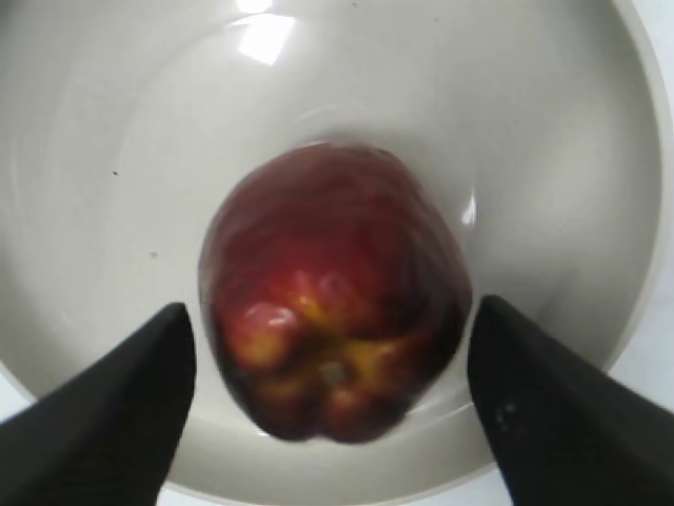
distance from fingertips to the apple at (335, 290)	3 cm.
